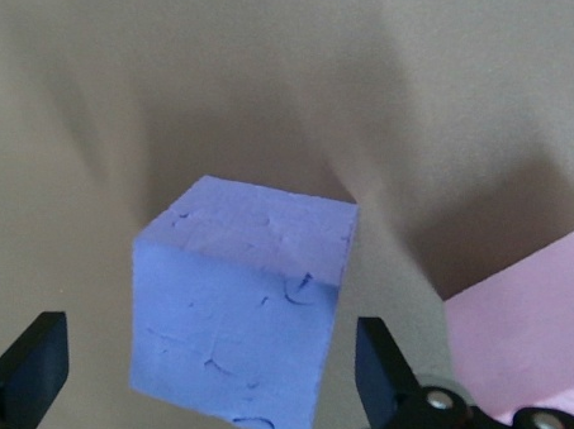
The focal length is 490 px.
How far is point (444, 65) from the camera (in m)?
0.163
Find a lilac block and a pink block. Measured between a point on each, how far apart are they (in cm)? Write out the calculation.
Lilac block: pixel (237, 267), depth: about 14.0 cm
Pink block: pixel (545, 328), depth: about 13.7 cm
Difference across the image: about 8.9 cm
Depth difference = 14.0 - 13.7 = 0.3 cm
Distance = sqrt(difference across the image^2 + depth difference^2) = sqrt(8.9^2 + 0.3^2) = 8.9 cm
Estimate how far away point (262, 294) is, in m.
0.140
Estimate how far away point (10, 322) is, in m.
0.258
